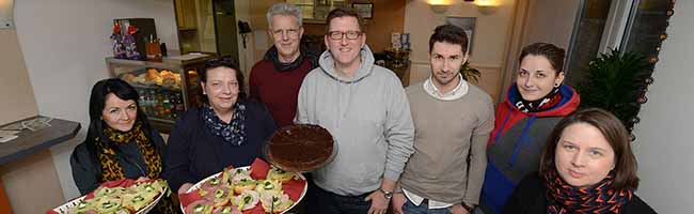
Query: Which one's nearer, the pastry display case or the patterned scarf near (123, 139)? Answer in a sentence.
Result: Checking the pastry display case against the patterned scarf near (123, 139), the one with less depth is the patterned scarf.
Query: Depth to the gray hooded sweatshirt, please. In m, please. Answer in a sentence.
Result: The distance between the camera and the gray hooded sweatshirt comes out to 1.73 metres.
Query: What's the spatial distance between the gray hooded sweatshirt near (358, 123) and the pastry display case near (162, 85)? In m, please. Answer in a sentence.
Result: A straight line from the gray hooded sweatshirt near (358, 123) to the pastry display case near (162, 85) would be 2.00 metres long.
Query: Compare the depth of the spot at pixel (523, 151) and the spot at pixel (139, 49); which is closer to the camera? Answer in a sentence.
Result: In this photo, of the spot at pixel (523, 151) and the spot at pixel (139, 49), the one closer to the camera is the spot at pixel (523, 151).
